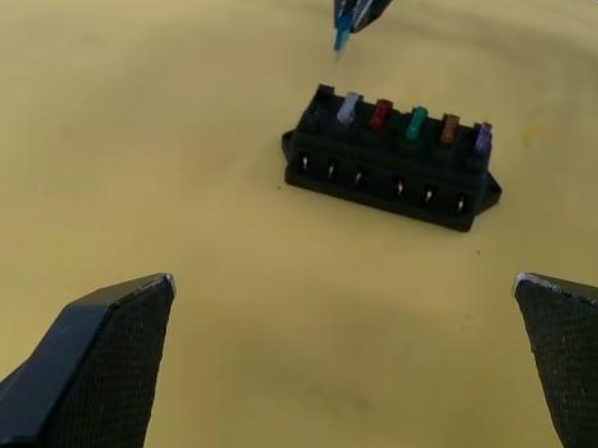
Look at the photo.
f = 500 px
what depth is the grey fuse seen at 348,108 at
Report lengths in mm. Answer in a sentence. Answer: The grey fuse seen at 348,108 appears at a camera distance of 239 millimeters.
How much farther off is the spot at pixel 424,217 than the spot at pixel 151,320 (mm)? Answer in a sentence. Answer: The additional distance from the camera to the spot at pixel 424,217, beyond the spot at pixel 151,320, is 149 millimeters.
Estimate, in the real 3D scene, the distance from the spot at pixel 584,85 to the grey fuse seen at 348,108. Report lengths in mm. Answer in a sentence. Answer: The estimated distance from the grey fuse seen at 348,108 to the spot at pixel 584,85 is 175 millimeters.
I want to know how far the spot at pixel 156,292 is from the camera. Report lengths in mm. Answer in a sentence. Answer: The camera sees the spot at pixel 156,292 at a depth of 94 millimeters.
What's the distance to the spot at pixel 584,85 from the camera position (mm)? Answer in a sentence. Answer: Measured from the camera, the spot at pixel 584,85 is 316 millimeters away.
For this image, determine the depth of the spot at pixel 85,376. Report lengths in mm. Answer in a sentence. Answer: The spot at pixel 85,376 has a depth from the camera of 63 millimeters.
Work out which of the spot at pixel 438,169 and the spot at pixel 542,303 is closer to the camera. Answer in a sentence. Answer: In the comparison between the spot at pixel 438,169 and the spot at pixel 542,303, the closer to the camera is the spot at pixel 542,303.
